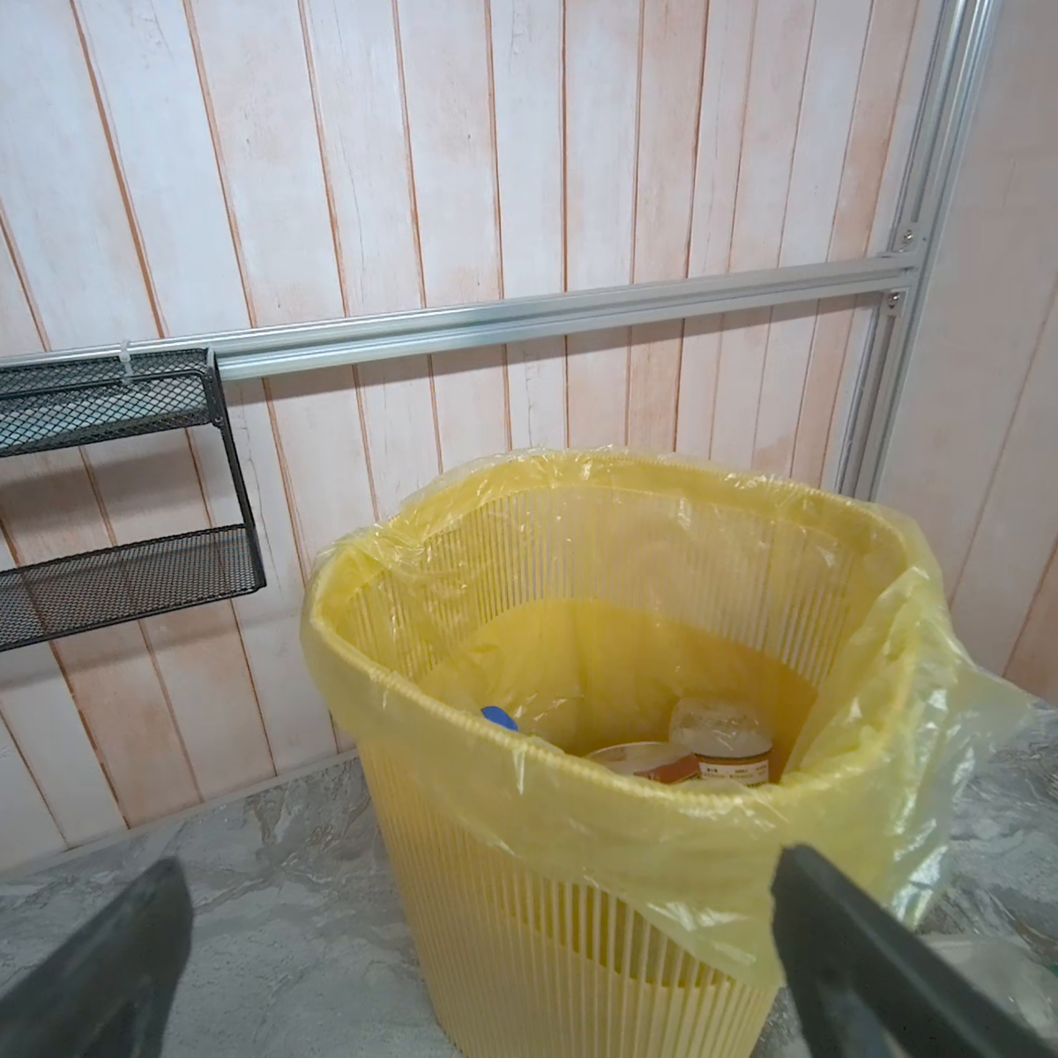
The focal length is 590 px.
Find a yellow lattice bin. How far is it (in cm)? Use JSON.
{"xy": [578, 589], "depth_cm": 42.5}
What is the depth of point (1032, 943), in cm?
40.0
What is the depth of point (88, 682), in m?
0.496
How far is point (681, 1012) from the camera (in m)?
0.222
